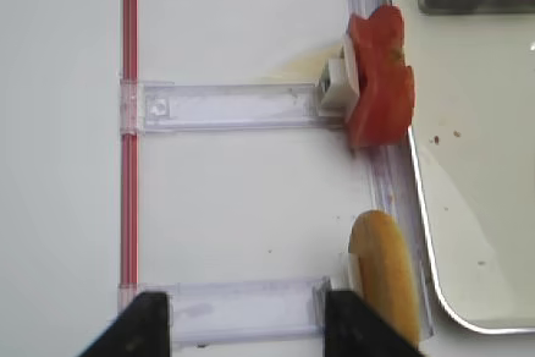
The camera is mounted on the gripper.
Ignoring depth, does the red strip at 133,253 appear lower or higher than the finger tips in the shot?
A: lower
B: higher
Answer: B
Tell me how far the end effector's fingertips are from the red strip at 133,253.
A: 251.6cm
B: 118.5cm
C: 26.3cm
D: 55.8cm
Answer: C
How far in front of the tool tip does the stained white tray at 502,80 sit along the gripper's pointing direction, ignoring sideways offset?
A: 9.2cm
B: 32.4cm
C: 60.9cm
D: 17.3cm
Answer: B
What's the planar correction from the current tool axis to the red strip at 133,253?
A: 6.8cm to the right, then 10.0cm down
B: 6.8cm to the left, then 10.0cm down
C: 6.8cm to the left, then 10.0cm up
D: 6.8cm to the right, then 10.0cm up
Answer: B
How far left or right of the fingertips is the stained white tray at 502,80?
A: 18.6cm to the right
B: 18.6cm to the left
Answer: A
